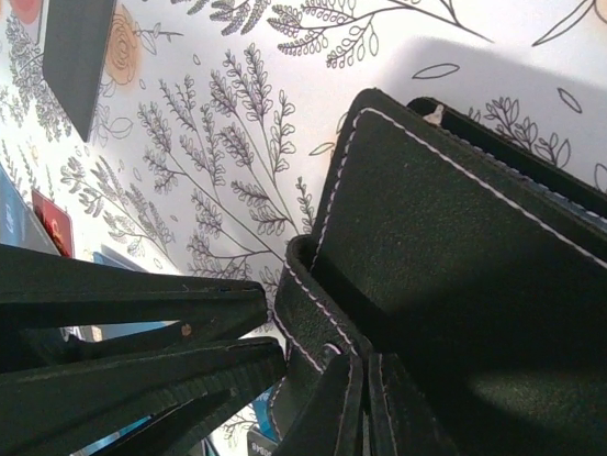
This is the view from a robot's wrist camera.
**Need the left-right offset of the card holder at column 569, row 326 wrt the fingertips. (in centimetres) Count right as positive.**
3.0

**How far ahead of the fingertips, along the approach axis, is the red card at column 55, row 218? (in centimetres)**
15.6

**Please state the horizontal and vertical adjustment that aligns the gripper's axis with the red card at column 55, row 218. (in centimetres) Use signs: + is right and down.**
(-17.7, 4.3)

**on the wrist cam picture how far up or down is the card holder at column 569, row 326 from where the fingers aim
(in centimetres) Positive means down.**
-2.4

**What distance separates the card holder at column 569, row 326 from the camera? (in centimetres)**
7.2

